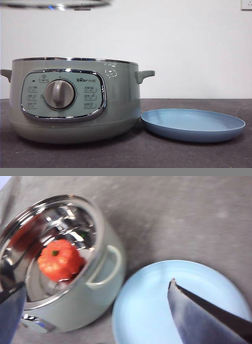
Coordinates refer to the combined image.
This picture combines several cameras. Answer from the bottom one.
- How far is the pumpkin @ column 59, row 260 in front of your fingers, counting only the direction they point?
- Approx. 24.0 cm
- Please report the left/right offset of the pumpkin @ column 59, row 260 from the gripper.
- 6.5 cm to the left
